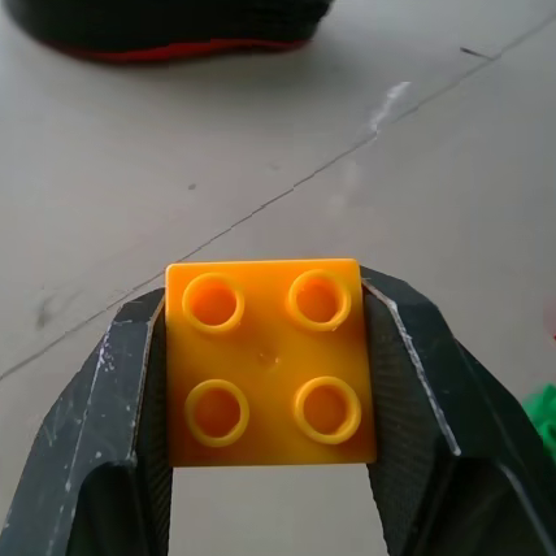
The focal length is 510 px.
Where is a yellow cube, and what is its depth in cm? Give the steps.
Position in the image: (269, 363)
Edge pixels: (267, 261), (273, 464)
Size in the image = √((273 − 267)² + (464 − 261)²) = 203 px
Actual size ≈ 3.2 cm
Distance from the camera = focal length × actual size ÷ size in the image = 510 × 3.2 ÷ 203 = 8.0 cm
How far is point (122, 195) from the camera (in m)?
0.261
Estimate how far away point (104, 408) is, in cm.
6.4
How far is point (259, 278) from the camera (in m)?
0.087
